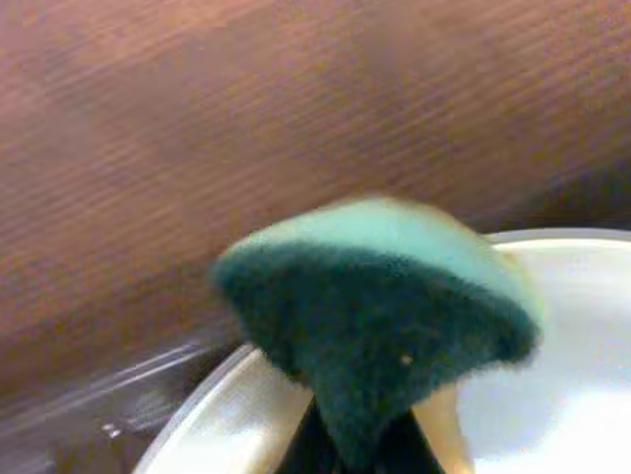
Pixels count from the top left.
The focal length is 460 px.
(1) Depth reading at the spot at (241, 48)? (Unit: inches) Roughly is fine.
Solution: 5 inches
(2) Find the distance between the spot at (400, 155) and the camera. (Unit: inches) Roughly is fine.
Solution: 4 inches
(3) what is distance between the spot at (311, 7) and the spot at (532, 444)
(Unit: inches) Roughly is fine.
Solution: 5 inches
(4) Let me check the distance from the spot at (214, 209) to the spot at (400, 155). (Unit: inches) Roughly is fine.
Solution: 2 inches
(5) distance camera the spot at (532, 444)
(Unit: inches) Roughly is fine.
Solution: 4 inches
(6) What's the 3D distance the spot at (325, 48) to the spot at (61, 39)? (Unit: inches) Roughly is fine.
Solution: 3 inches
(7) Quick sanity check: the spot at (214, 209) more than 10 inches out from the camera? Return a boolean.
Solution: false
